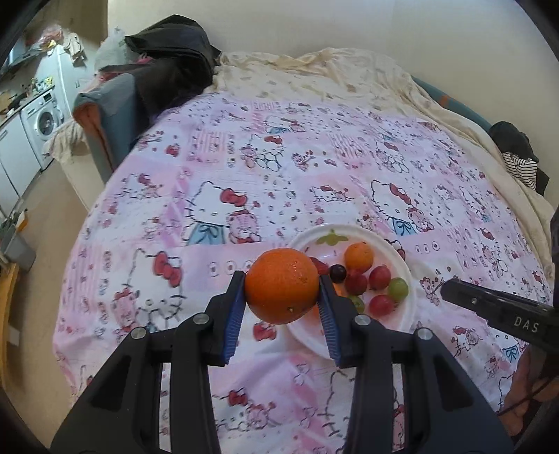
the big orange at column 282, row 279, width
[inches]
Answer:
Around 1.5 in across.
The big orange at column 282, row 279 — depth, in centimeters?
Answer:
Looks like 9.8 cm.
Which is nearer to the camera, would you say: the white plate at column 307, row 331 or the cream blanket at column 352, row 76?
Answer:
The white plate is the nearer one.
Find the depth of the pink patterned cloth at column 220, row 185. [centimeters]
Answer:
35.0 cm, roughly.
